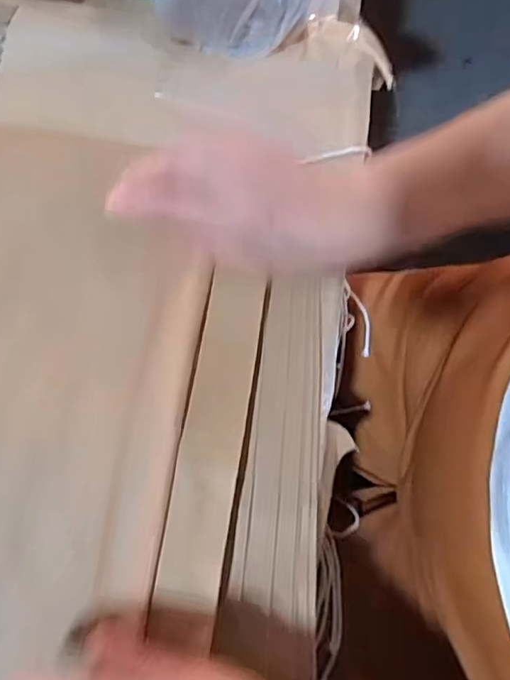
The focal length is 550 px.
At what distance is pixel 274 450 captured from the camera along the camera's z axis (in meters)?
0.326

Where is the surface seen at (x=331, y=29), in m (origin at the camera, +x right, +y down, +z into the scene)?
(0.065, -0.260, 0.435)

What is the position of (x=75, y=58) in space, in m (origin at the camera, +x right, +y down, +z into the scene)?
(-0.144, -0.227, 0.400)

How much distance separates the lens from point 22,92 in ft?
1.275

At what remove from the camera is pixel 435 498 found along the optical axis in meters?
0.392

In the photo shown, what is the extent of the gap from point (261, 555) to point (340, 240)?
0.170 m

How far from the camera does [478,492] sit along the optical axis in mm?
365

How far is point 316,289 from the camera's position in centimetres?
33.3

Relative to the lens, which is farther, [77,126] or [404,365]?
[404,365]

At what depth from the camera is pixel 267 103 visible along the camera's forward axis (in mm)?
409

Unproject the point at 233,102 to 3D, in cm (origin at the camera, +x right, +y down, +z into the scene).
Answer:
(-1.6, -18.6, 40.7)

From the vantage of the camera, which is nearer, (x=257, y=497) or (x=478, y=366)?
(x=257, y=497)

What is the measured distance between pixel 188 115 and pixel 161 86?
4.0cm

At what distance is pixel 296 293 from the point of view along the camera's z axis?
1.082 ft

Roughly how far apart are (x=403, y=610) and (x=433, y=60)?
136.1 cm

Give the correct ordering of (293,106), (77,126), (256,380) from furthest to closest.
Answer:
1. (293,106)
2. (77,126)
3. (256,380)

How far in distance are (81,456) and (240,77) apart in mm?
305

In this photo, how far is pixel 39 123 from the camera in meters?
0.372

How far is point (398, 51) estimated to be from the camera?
4.506ft

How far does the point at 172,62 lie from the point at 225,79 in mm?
46

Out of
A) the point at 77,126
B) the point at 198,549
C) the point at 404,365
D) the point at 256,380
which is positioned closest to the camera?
the point at 198,549

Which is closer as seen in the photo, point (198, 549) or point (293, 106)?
point (198, 549)

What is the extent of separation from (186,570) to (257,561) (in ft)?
0.131
